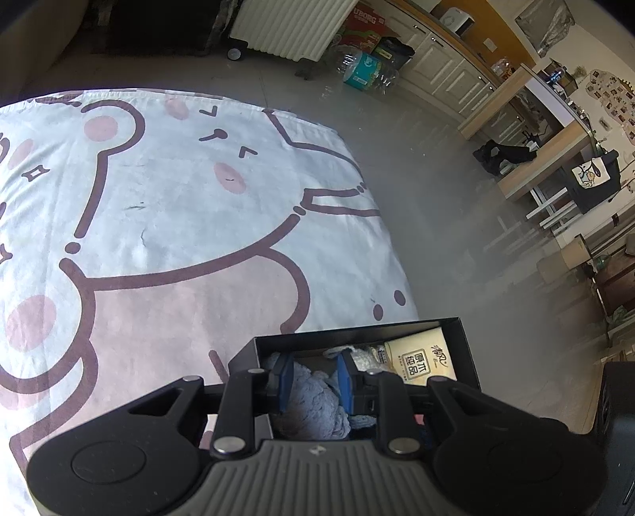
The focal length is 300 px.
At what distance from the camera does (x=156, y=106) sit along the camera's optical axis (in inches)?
10.94

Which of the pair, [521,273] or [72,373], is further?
[521,273]

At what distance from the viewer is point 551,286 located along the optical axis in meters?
1.306

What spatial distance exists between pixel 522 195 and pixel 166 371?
223.1cm

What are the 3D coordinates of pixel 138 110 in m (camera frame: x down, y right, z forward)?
(-0.218, -0.218, 0.265)

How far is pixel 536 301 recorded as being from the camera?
1062 millimetres

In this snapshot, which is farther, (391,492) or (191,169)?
(191,169)

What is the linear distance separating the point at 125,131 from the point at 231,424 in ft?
1.121

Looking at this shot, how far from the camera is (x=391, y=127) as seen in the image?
1035 millimetres

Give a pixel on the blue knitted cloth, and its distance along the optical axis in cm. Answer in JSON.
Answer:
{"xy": [314, 401], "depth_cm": 18.3}

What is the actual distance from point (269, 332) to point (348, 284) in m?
0.103

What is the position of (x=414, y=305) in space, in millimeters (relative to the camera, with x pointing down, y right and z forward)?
(20, 120, 349)

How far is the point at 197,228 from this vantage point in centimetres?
24.6

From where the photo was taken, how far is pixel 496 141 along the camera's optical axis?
6.498 feet

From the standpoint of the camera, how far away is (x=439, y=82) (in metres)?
1.496

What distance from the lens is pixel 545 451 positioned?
46 mm

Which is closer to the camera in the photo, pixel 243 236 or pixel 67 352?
pixel 67 352

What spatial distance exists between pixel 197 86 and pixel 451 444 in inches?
35.03
